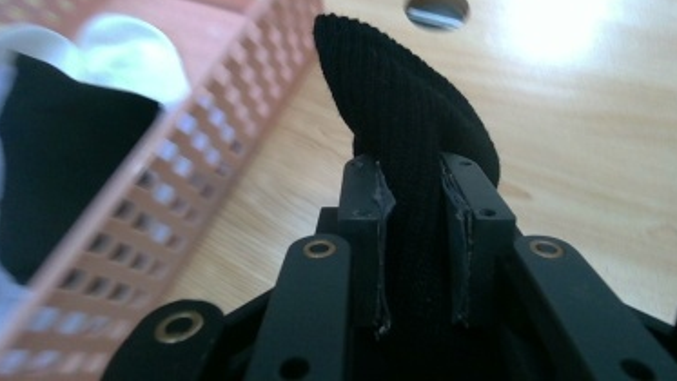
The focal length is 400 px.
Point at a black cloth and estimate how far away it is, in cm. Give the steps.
Position in the image: (73, 124)
Opposite edges: (18, 281), (87, 86)
Size in the image = √((87 − 18)² + (281 − 86)²) = 207 px
Real size ≈ 11.5 cm
Depth = focal length × real size ÷ size in the image = 400 × 11.5 ÷ 207 = 22.2 cm
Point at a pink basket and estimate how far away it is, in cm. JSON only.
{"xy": [231, 0], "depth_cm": 30.3}
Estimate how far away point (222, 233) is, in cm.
22.5
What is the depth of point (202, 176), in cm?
20.3
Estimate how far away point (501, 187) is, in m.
0.23
